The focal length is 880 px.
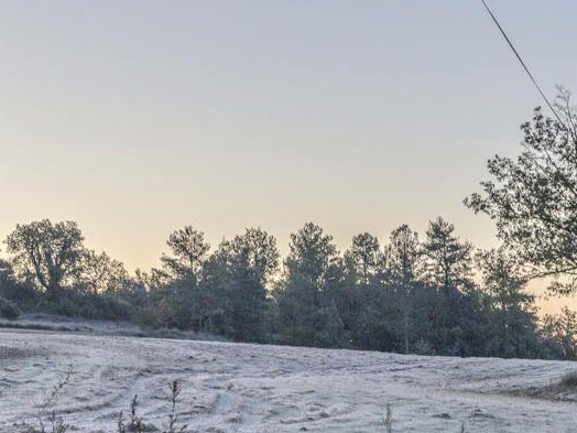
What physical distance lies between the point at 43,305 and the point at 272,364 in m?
34.6

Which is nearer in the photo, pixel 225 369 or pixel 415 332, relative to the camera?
pixel 225 369

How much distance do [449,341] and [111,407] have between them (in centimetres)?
5369

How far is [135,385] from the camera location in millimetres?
20501

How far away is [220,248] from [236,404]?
57.9 m

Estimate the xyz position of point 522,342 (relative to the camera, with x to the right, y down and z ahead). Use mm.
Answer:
(17568, 9436, 65236)

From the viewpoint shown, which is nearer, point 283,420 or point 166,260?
point 283,420

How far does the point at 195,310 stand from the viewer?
67.0m

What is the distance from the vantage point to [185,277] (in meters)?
70.8

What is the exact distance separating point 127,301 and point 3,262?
9.72 m

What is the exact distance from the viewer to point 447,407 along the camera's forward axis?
18176 millimetres

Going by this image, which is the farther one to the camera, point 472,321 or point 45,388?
point 472,321

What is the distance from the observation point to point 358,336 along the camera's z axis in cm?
6889

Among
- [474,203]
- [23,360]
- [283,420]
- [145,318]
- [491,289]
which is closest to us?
[283,420]

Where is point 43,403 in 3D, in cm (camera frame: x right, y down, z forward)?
(-428, 328, 1565)

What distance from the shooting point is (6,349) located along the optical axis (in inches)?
1014

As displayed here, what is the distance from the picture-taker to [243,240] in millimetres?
78130

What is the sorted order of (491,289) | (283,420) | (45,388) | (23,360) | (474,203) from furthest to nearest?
(491,289) > (474,203) > (23,360) > (45,388) > (283,420)

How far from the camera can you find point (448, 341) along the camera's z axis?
67.3 m

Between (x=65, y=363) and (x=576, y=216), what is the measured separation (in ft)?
51.0

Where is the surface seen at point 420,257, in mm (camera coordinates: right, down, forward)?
(11177, 3469, 74242)

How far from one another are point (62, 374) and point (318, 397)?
5.77m

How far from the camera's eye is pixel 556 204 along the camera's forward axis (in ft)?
88.4
